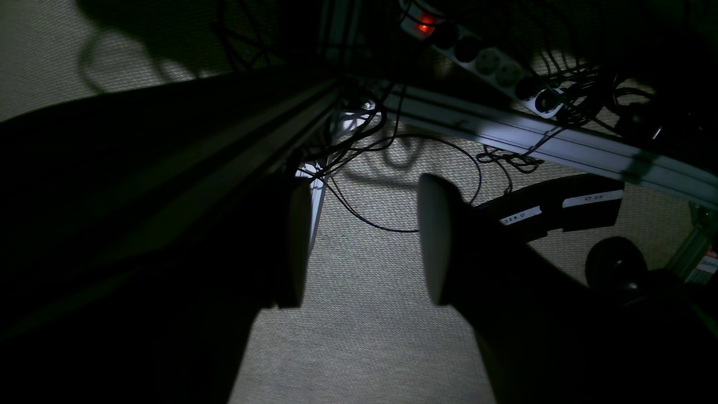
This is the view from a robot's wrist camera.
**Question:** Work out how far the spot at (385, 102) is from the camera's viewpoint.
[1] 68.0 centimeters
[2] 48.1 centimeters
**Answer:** 1

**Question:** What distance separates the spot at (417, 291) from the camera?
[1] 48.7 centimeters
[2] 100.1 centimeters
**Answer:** 2

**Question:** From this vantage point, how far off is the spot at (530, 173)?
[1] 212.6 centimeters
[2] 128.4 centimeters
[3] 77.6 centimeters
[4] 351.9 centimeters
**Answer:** 3

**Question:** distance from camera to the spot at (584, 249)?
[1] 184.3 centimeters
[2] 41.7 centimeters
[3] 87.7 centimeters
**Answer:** 3

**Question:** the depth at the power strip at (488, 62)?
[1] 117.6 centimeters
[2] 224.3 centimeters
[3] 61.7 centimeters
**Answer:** 3

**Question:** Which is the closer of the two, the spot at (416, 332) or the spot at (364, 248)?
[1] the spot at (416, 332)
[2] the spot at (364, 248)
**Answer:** 2

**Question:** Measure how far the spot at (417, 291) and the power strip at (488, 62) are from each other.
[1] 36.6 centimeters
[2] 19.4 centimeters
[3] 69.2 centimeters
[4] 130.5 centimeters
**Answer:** 3

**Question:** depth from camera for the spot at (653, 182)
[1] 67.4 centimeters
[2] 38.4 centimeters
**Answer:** 1

